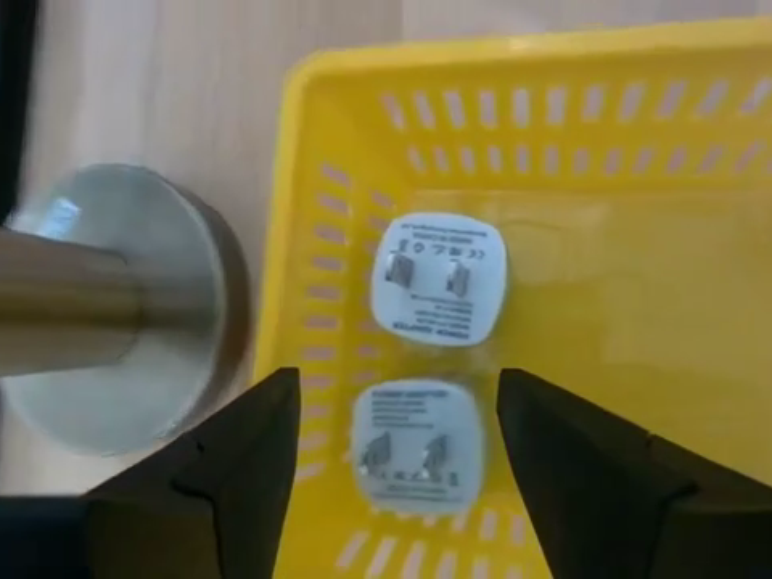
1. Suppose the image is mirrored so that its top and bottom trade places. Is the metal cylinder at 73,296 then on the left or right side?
left
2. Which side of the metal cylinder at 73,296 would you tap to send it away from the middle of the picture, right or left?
right
